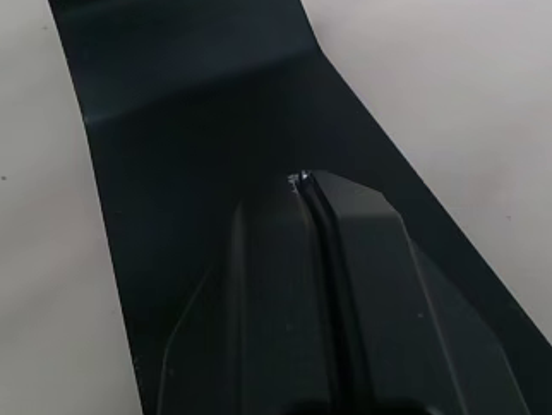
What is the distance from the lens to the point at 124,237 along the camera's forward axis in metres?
0.11

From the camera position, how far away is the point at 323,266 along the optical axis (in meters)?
0.07

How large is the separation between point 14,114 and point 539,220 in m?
0.11

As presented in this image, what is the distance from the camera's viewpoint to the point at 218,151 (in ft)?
0.39

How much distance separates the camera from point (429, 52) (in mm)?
147

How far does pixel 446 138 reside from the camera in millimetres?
129

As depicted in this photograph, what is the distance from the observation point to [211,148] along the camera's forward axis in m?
0.12

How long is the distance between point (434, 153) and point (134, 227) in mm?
57

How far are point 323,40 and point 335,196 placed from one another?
0.08 meters

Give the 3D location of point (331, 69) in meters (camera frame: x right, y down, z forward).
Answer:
(0.011, -0.028, 0.133)

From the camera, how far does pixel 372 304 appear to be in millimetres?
67

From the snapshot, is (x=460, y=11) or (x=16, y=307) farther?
(x=460, y=11)

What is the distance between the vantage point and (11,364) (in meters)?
0.11

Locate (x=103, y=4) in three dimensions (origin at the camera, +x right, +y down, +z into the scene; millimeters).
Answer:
(-34, -40, 126)

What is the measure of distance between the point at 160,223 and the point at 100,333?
0.064ft

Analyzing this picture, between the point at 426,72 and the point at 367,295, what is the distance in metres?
0.09

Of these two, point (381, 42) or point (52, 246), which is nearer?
point (52, 246)

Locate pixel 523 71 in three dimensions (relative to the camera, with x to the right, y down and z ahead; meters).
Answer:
(0.051, -0.028, 0.140)

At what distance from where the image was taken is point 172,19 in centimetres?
12.9

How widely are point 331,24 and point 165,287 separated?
82 mm
